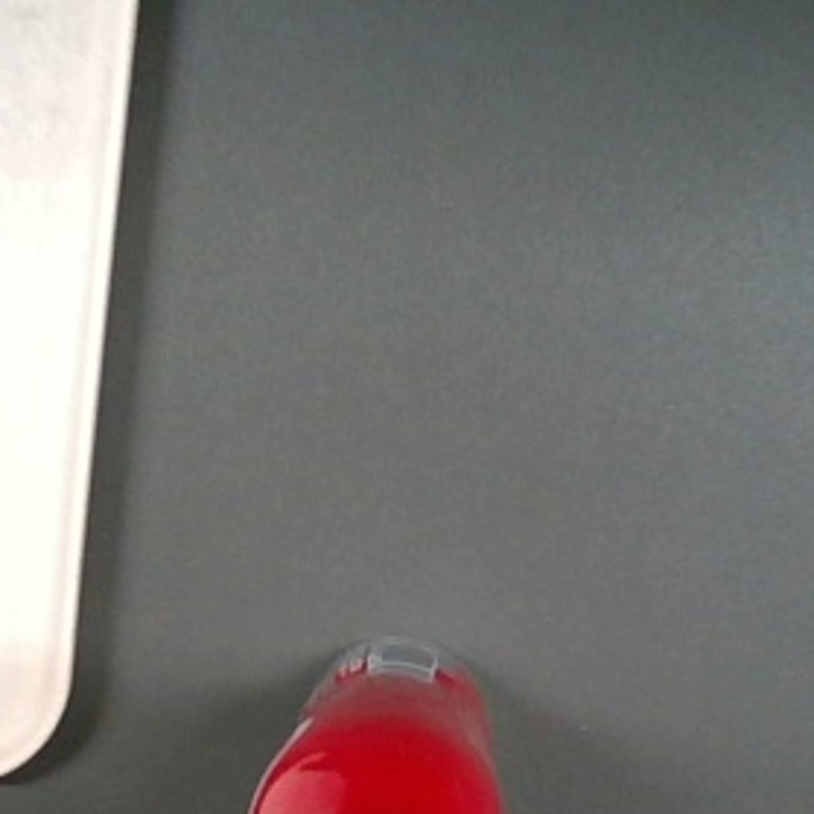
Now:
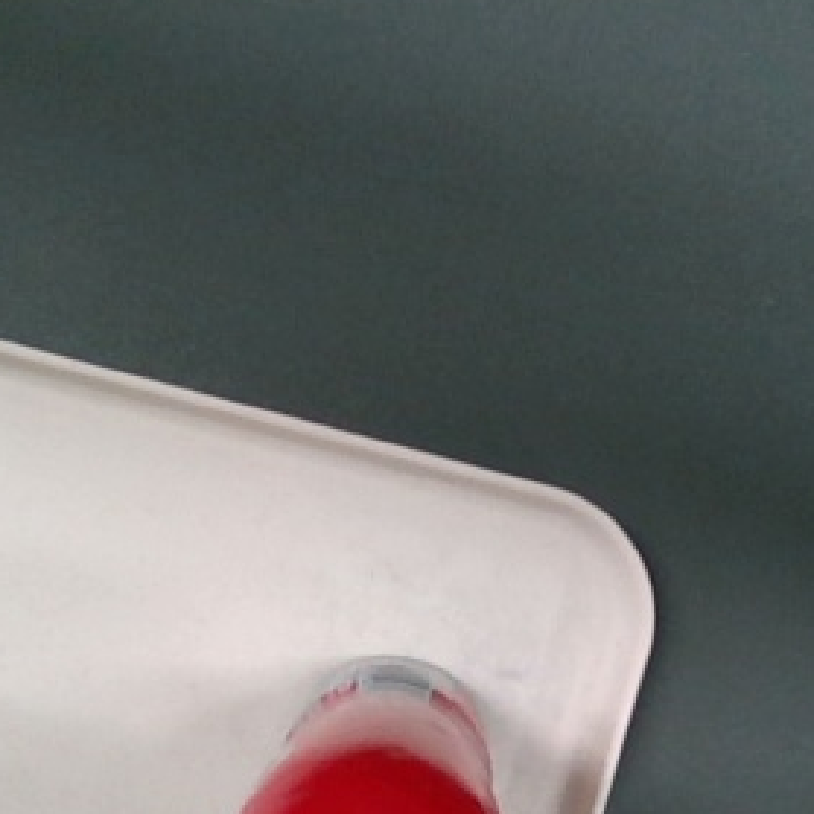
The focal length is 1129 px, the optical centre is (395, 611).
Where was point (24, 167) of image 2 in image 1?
out of view
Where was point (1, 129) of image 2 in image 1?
out of view
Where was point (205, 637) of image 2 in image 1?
out of view
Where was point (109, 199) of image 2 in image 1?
out of view
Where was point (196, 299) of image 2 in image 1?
out of view
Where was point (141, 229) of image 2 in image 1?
out of view
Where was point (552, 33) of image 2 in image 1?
out of view
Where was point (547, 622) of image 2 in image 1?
out of view
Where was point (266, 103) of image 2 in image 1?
out of view
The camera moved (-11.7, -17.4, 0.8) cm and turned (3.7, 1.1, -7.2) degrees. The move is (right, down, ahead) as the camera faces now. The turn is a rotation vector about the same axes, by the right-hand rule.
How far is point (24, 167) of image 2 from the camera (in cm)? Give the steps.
In image 1: out of view, so can't triangulate
Depth ≈ 29.9 cm
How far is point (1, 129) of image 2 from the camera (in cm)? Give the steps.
In image 1: out of view, so can't triangulate
Depth ≈ 29.9 cm
